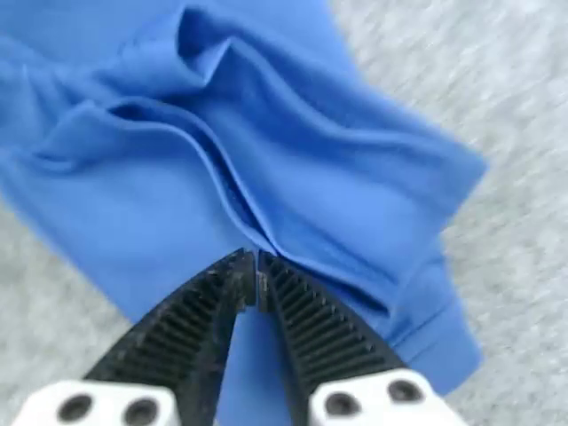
Operator: The spot at (x=109, y=413) and the blue shirt at (x=311, y=160): which of them is farther from the lens?
Options: the blue shirt at (x=311, y=160) | the spot at (x=109, y=413)
Robot: the blue shirt at (x=311, y=160)
Operator: What's the distance from my viewpoint to the spot at (x=406, y=139)?
Options: 0.209 meters | 0.085 meters | 0.133 meters | 0.054 meters
Robot: 0.133 meters
Operator: Check the photo: how much farther is the spot at (x=546, y=160) than the spot at (x=241, y=121) (m)?
Robot: 0.022 meters.
Operator: I need to know which of the spot at (x=122, y=73) and the spot at (x=339, y=222) is farther from the camera.
Options: the spot at (x=339, y=222) | the spot at (x=122, y=73)
Robot: the spot at (x=339, y=222)
Operator: Please tell me the depth of the spot at (x=53, y=380) as seen from the camera.
Options: 0.282 meters | 0.156 meters
Robot: 0.156 meters
Operator: how far is it the blue shirt at (x=311, y=160) to the spot at (x=122, y=73)
Options: 0.042 meters | 0.064 meters
Robot: 0.064 meters
